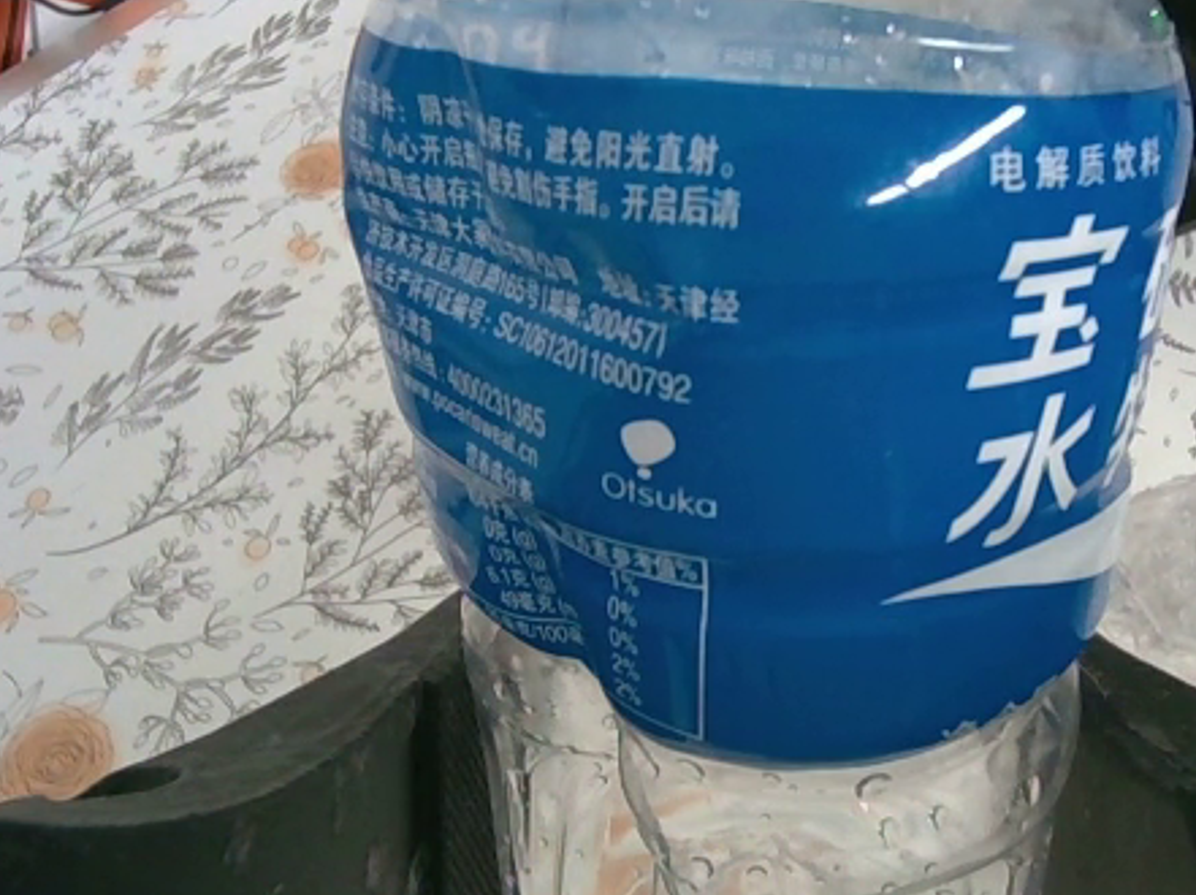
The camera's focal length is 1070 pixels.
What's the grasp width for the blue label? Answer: 2.1 inches.
